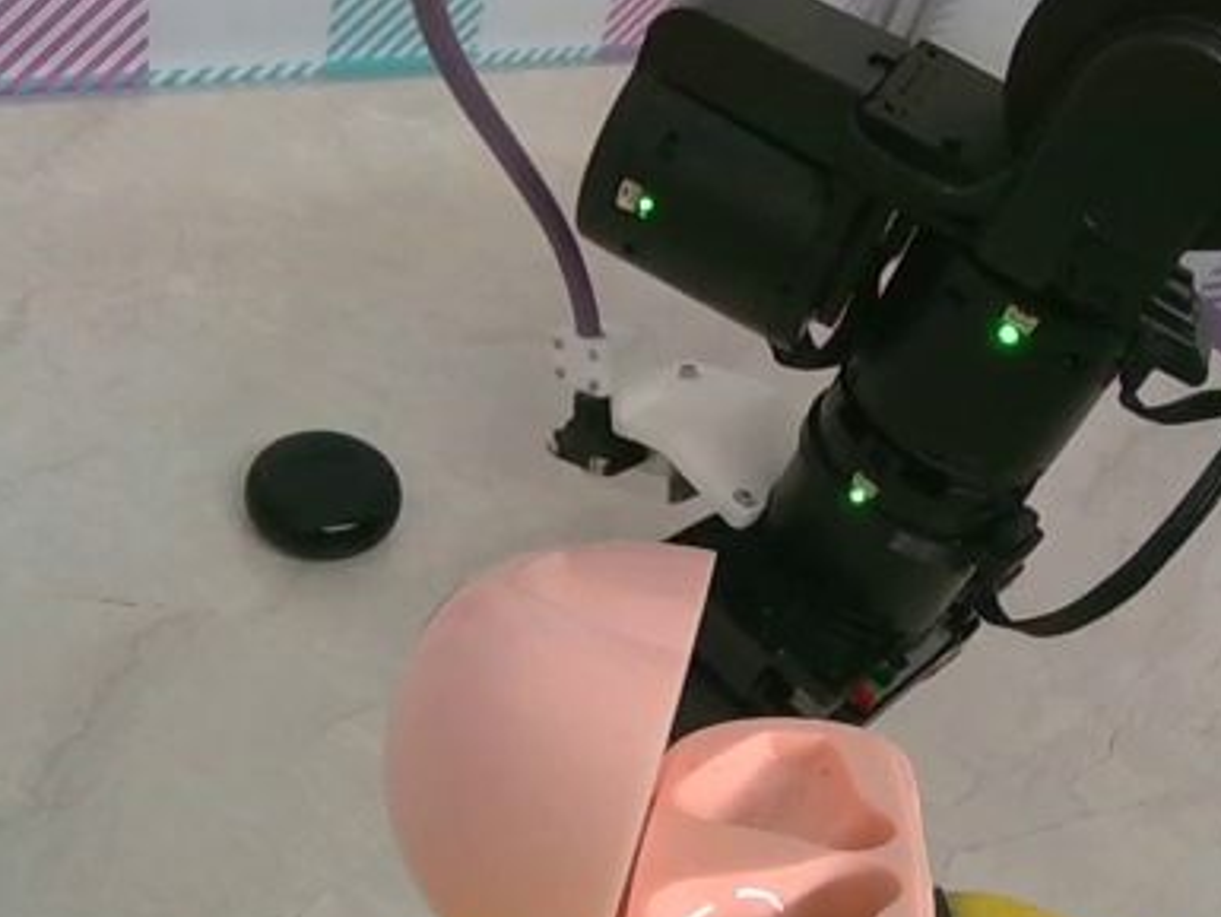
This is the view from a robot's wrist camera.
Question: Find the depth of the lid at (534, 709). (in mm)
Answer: 69 mm

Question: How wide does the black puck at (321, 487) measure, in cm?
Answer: 4.8 cm

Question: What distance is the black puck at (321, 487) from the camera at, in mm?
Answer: 403 mm

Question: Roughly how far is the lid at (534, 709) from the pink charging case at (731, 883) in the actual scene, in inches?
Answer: 0.8 in

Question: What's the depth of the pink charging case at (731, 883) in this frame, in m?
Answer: 0.079 m

